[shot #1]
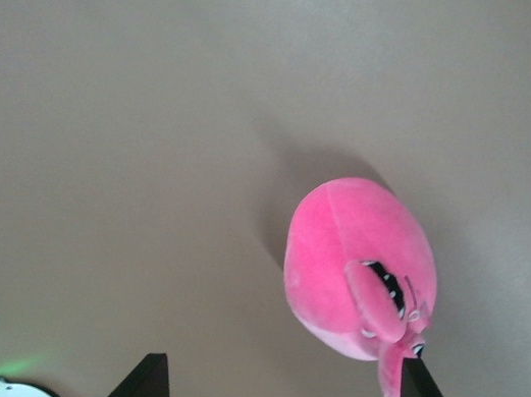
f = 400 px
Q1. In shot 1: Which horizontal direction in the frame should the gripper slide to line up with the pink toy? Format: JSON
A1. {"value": "right"}

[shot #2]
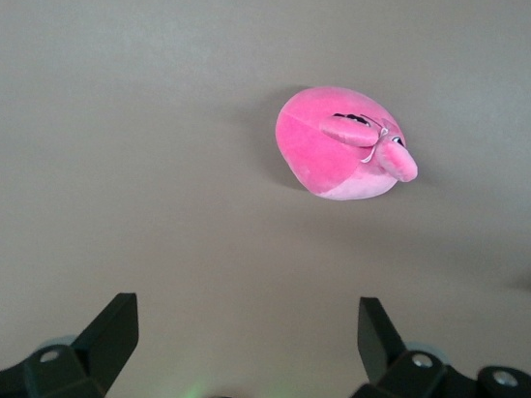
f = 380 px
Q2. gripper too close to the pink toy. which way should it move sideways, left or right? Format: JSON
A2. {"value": "left"}

